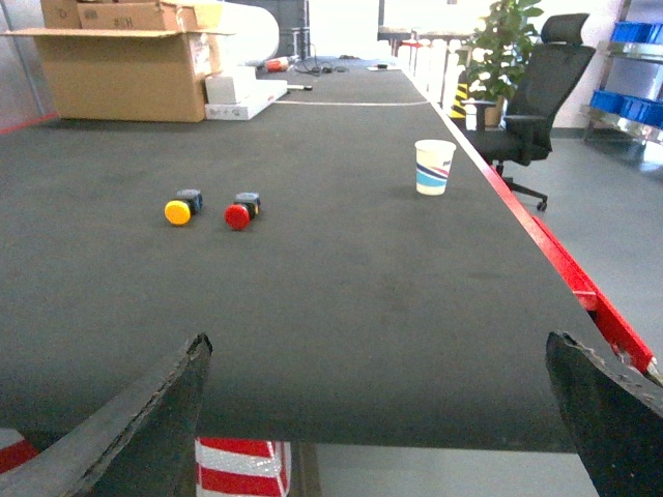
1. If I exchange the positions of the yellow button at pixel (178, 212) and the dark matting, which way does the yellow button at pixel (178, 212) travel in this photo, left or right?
right
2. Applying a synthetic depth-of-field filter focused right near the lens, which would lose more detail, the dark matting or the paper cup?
the paper cup
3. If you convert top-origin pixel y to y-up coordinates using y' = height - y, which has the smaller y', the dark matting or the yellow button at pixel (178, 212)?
the dark matting
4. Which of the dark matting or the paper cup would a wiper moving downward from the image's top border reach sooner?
the paper cup
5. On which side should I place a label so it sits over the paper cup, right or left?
right
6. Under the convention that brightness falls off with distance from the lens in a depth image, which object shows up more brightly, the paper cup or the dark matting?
the dark matting
